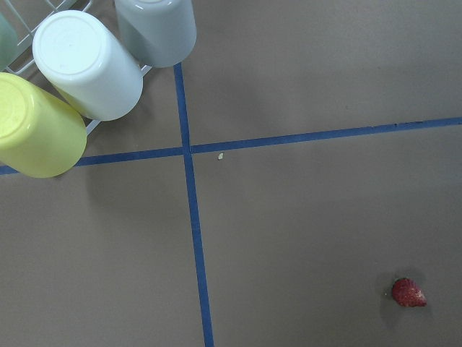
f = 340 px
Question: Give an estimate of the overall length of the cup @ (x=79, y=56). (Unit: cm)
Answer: 9.9 cm

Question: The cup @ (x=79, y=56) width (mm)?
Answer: 61 mm

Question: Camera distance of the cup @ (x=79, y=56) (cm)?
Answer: 24.4 cm

